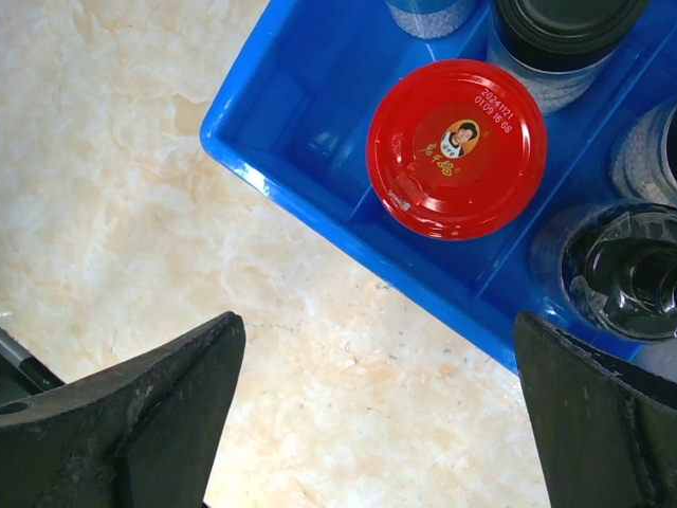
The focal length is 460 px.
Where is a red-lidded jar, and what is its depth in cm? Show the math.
Position in the image: (457, 145)
Edges: (438, 238), (474, 60)
Span in the image = sqrt((474 - 438)**2 + (238 - 60)**2) = 182 px
Real span ~ 6.6 cm
Distance = focal length * real span / span in the image = 460 * 6.6 / 182 = 16.7 cm
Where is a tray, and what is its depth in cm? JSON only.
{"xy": [329, 53], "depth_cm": 29.5}
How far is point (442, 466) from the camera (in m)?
0.324
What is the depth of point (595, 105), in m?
0.282
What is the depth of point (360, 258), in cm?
23.3
